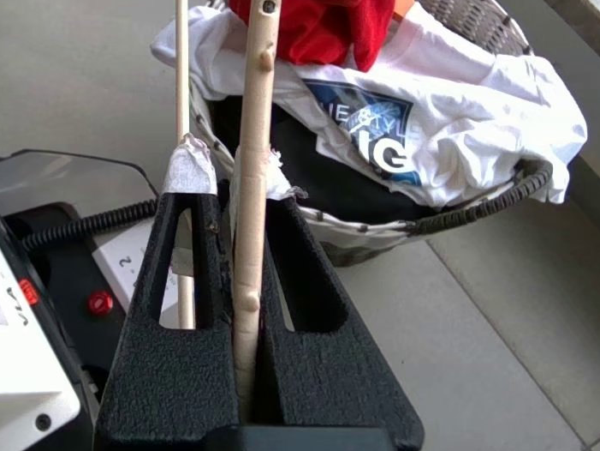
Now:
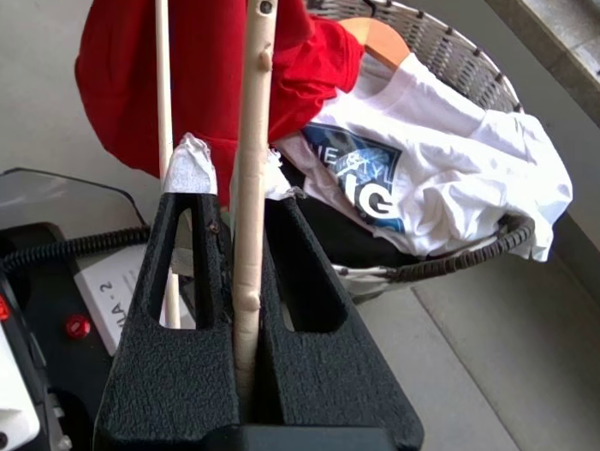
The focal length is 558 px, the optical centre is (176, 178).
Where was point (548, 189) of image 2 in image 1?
[562, 130]
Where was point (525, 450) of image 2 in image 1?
[543, 384]
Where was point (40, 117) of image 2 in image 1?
[39, 95]
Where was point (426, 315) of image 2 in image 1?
[440, 264]
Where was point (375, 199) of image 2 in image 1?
[389, 153]
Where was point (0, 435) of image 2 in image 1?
[43, 417]
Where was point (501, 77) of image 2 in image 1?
[509, 20]
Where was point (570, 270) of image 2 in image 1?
[580, 209]
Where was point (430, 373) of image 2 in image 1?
[448, 319]
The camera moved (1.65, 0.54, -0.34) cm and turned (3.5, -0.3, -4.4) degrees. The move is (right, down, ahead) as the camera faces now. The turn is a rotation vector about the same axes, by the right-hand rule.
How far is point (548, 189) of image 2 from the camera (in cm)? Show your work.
Match in image 1: (562, 130)
Lens distortion: small
Corrected for the turn = (562, 130) rotated by (-3.5, 0.3, 4.4) degrees = (567, 194)
Disparity in x = 567 − 548 = 19 px
Pixels from centre = 567 − 176 = 391 px
Depth = (focal length × move right − pixels from centre × move ahead) / disparity = (558 × 1.65 − 391 × (-0.34)) / 19 = (920.7 − (-132.94)) / 19 = 1053.64 / 19 = 55.5 cm
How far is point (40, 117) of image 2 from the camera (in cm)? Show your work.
Match in image 1: (39, 95)
Lens distortion: small
Corrected for the turn = (39, 95) rotated by (-3.5, 0.3, 4.4) degrees = (49, 120)
Disparity in x = 49 − 40 = 9 px, too small to triangulate
Estimated depth ≈ 101.5 cm
